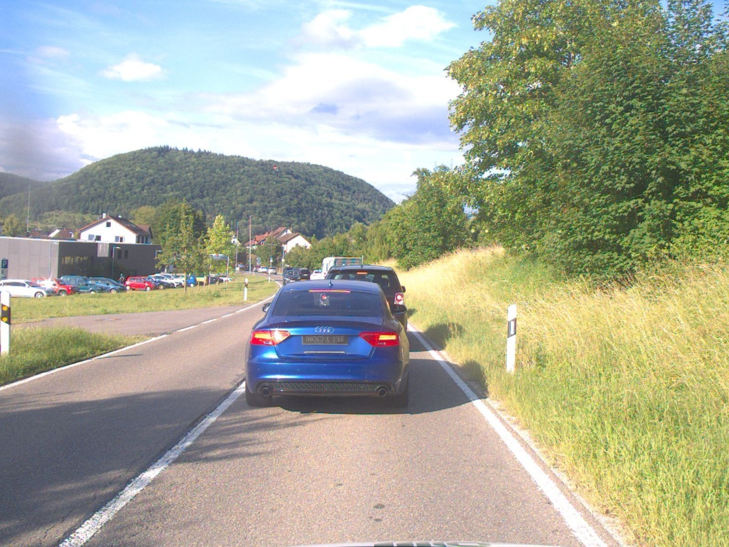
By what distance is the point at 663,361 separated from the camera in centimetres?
895

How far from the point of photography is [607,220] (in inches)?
723

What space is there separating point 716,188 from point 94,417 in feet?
46.5

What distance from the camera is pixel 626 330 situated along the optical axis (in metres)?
10.2

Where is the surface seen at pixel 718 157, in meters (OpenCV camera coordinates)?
(8.50, -2.66, 17.33)

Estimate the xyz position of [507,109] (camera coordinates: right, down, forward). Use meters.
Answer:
(4.44, -4.88, 22.72)

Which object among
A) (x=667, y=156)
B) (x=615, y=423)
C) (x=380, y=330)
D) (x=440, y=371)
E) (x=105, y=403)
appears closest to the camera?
(x=615, y=423)

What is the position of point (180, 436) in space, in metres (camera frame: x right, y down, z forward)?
(-1.69, 1.43, 6.86)

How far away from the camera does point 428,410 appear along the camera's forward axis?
8042 mm

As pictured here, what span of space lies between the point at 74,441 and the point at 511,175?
23.7 metres

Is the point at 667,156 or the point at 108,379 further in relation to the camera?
the point at 667,156

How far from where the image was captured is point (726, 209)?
656 inches

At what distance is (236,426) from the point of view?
7288 mm

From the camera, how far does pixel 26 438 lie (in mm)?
6682

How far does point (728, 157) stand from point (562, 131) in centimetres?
482

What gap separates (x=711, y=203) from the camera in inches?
710

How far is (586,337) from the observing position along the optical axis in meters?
11.7

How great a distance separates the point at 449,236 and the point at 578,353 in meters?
53.5

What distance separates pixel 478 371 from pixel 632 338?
2.27m

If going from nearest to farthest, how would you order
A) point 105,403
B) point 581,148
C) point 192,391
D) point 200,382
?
1. point 105,403
2. point 192,391
3. point 200,382
4. point 581,148

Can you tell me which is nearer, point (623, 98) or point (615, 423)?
point (615, 423)

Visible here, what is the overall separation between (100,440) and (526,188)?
2008cm

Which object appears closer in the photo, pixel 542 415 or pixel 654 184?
pixel 542 415
